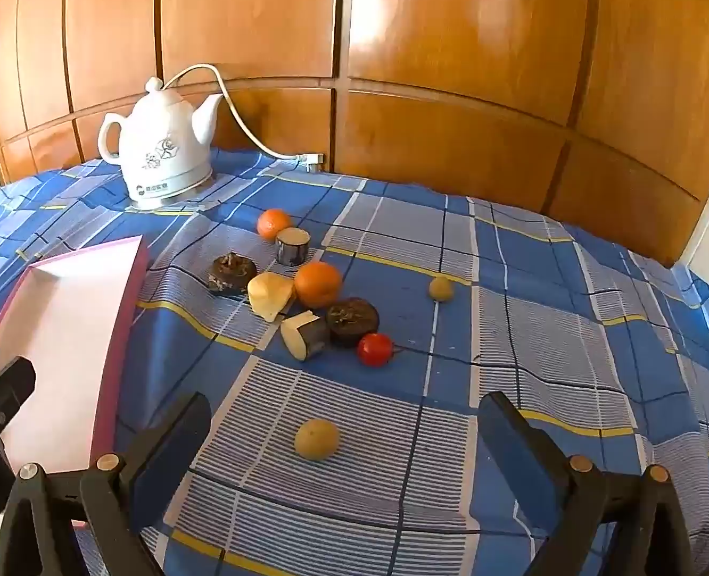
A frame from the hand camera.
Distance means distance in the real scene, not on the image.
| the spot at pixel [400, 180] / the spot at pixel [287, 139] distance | 21.2 centimetres |
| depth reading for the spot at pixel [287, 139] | 53.2 centimetres |
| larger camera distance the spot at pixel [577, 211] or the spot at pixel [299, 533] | The spot at pixel [577, 211] |
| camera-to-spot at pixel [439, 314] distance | 30.0 centimetres |
